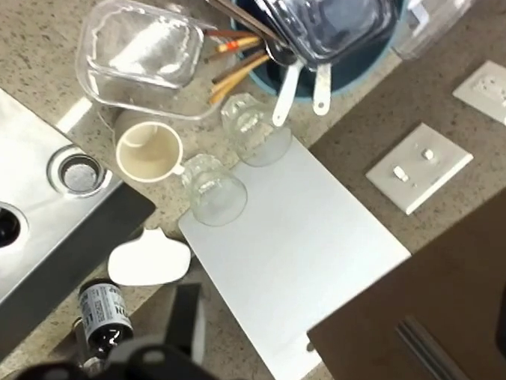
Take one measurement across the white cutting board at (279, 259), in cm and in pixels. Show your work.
Actual size ≈ 24.1 cm
Endpoints: (230, 309), (348, 192)
Size in pixels = √((348 − 230)² + (309 − 192)²) = 166 px
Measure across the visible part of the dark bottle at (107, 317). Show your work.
Actual size ≈ 7.2 cm
Endpoints: (82, 322), (127, 314)
Size in pixels = √((127 − 82)² + (322 − 314)²) = 46 px
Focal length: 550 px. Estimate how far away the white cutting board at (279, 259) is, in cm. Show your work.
Distance = focal length × actual size ÷ size in pixels = 550 × 24.1 ÷ 166 = 79.8 cm
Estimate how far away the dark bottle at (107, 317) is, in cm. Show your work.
Distance = focal length × actual size ÷ size in pixels = 550 × 7.2 ÷ 46 = 86.1 cm
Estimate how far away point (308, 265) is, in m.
0.77
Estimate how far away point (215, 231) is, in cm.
88.0
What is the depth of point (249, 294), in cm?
80.1
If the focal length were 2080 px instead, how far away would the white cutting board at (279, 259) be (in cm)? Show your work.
Distance = focal length × actual size ÷ size in pixels = 2080 × 24.1 ÷ 166 = 302.0 cm
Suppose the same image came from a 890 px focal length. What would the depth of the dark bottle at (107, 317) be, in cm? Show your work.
Distance = focal length × actual size ÷ size in pixels = 890 × 7.2 ÷ 46 = 139.3 cm
